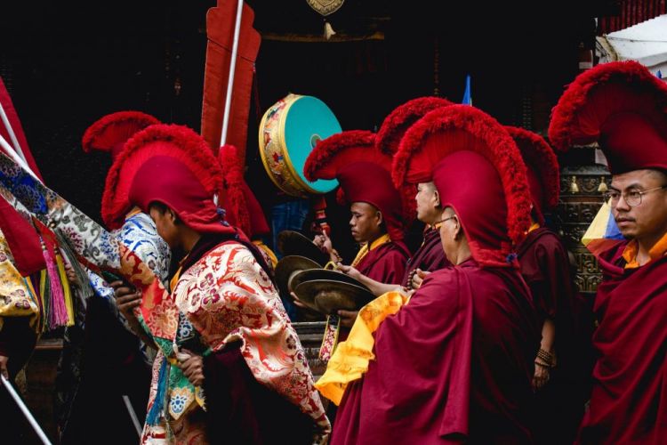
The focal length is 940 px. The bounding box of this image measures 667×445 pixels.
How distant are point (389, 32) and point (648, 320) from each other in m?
5.99

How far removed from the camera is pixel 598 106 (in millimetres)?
4133

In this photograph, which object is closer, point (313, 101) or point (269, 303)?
point (269, 303)

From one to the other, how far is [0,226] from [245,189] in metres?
2.04

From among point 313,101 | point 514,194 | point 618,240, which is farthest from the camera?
point 313,101

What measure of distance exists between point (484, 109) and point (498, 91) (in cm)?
25

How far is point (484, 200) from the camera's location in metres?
3.78

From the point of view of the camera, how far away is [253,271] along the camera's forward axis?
171 inches

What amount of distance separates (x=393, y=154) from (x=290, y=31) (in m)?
3.95

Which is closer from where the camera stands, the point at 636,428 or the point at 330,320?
the point at 636,428

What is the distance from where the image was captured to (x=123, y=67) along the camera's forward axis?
29.2ft

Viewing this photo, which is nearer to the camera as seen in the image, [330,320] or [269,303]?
[269,303]

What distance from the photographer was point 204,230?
4.44m

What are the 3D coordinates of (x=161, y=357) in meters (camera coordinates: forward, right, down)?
(4.30, -0.78, 0.61)

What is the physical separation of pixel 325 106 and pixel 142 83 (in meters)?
1.76

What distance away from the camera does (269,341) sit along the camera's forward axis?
14.1ft

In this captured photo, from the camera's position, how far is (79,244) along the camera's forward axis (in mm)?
3758

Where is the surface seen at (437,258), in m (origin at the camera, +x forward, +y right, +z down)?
(5.12, 0.57, 0.20)

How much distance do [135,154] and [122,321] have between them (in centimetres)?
87

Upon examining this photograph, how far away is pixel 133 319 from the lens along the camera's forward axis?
4.13m

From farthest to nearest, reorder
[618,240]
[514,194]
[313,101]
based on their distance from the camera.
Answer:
[313,101], [618,240], [514,194]

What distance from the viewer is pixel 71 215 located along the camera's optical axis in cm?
373

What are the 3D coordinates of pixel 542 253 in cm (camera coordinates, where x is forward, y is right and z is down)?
(560, 124, 18)
